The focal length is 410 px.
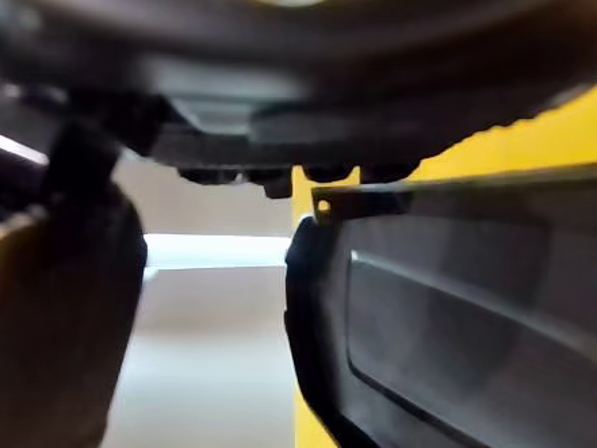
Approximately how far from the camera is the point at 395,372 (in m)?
0.16

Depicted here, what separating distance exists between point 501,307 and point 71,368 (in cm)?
11.4

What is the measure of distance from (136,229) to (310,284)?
0.521 ft

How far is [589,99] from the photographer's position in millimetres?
137

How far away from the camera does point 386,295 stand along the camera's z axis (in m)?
0.17

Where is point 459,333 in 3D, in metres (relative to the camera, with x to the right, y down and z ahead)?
(0.052, 0.036, 0.137)

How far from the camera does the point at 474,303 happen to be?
0.13m

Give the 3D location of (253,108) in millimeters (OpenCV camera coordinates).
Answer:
(-6, -16, 59)

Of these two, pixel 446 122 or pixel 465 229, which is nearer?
pixel 446 122

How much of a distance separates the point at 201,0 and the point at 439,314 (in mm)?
128

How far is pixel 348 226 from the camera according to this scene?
0.19 m

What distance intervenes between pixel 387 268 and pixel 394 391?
0.158 ft

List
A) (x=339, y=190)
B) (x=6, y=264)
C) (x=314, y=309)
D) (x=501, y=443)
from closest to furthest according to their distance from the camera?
1. (x=6, y=264)
2. (x=501, y=443)
3. (x=339, y=190)
4. (x=314, y=309)

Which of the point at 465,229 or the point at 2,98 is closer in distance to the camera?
the point at 2,98

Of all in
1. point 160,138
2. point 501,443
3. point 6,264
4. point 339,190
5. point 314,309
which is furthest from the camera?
point 314,309

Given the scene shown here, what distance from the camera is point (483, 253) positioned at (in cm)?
13.1

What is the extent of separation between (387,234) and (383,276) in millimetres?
17

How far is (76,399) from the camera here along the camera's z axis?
6.0cm

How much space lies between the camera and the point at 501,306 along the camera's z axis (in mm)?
124

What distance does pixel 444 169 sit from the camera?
0.17 m

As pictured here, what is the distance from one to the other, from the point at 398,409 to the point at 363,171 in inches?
3.92

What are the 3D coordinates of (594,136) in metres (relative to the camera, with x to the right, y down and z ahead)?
(0.088, -0.026, 0.135)
